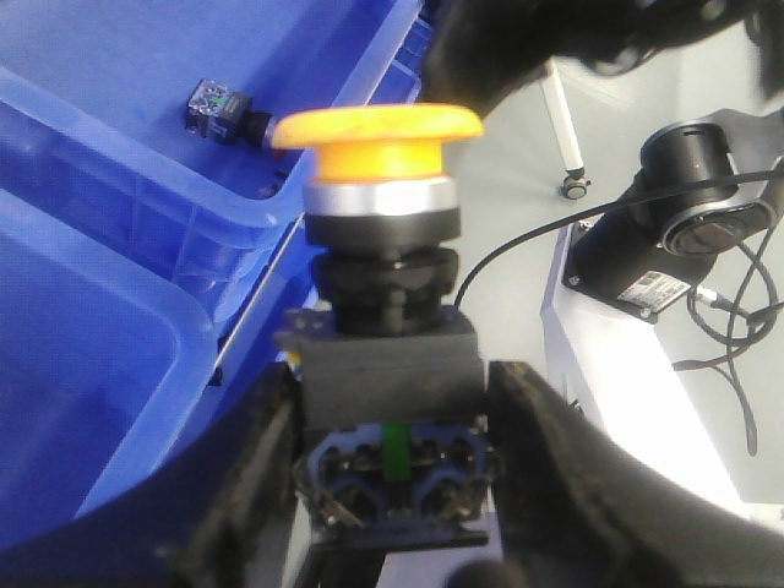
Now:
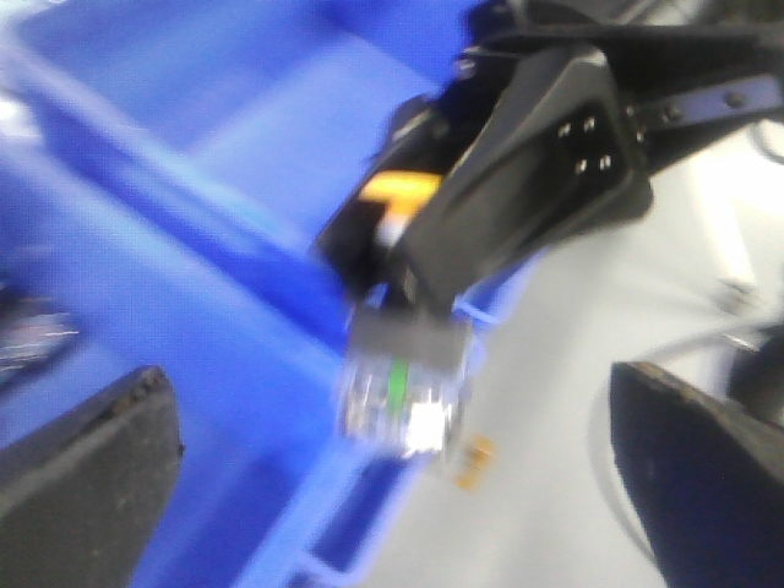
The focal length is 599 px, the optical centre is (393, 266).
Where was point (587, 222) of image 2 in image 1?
moved
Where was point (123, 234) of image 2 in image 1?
out of view
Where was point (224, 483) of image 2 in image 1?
[40, 430]
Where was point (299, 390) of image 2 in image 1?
[112, 317]
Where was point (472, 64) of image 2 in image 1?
moved
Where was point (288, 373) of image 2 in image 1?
[93, 297]
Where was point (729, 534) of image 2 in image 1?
on the gripper
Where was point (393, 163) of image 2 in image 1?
moved
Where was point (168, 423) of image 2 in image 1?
on the gripper
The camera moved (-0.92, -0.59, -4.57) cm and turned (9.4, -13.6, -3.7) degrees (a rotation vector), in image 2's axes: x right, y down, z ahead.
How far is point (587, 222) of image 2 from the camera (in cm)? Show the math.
In image 1: it moved, so can't triangulate
Depth ≈ 16.8 cm
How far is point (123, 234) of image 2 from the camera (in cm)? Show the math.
In image 1: out of view, so can't triangulate
Depth ≈ 30.9 cm
